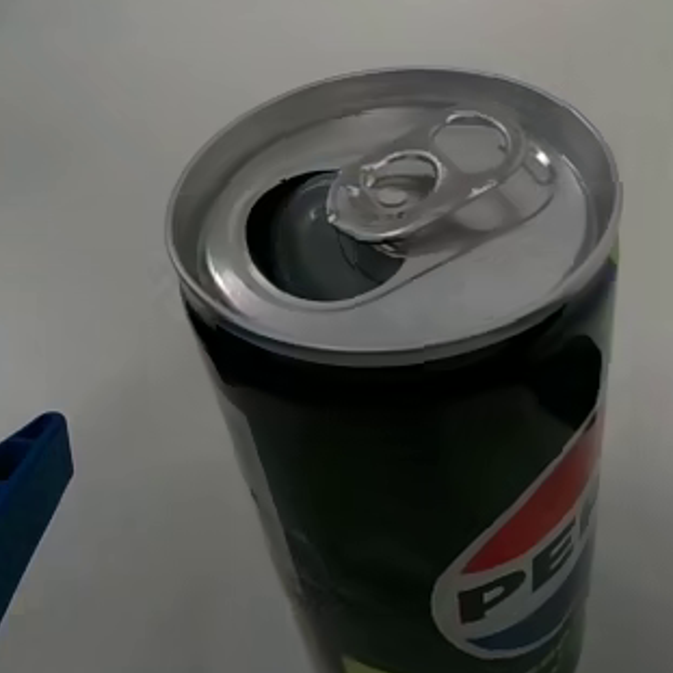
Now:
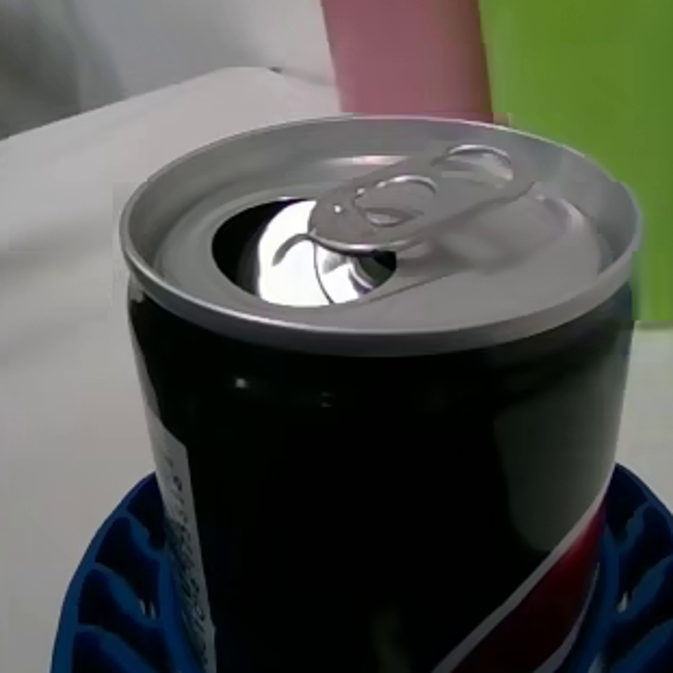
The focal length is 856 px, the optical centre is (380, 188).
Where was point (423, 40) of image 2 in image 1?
out of view
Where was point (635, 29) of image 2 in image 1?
out of view
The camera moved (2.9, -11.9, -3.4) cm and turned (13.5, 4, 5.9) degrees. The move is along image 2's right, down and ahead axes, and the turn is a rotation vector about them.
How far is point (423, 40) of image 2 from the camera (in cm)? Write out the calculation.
In image 1: out of view, so can't triangulate
Estimated depth ≈ 53.5 cm
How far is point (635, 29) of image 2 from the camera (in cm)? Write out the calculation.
In image 1: out of view, so can't triangulate
Estimated depth ≈ 39.7 cm
